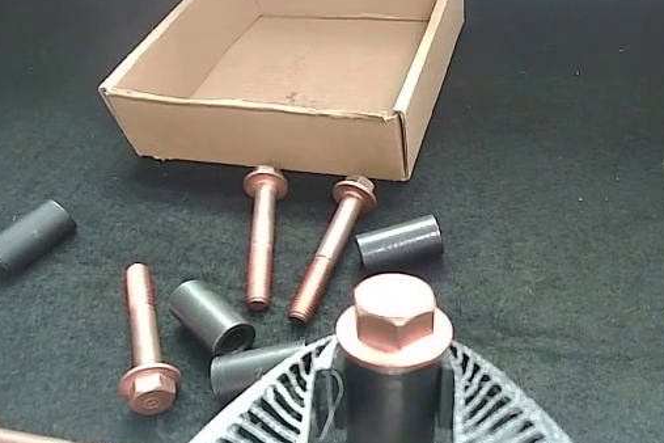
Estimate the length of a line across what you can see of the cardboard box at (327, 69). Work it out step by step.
Physical size ~ 17.8 cm
Edges: (117, 68), (446, 70)
Size in pixels = sqrt((446 - 117)**2 + (70 - 68)**2) = 329 px
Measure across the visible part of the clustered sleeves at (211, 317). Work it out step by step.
Physical size ~ 1.8 cm
Edges: (194, 335), (227, 302)
Size in pixels = sqrt((227 - 194)**2 + (335 - 302)**2) = 47 px
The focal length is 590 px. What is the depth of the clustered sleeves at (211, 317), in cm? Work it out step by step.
Distance from the camera = focal length * physical size / size in pixels = 590 * 1.8 / 47 = 22.6 cm
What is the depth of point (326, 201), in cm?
29.9
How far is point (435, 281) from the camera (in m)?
0.26
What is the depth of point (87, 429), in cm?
23.3
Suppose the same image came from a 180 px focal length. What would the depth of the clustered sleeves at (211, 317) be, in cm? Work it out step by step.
Distance from the camera = focal length * physical size / size in pixels = 180 * 1.8 / 47 = 6.9 cm
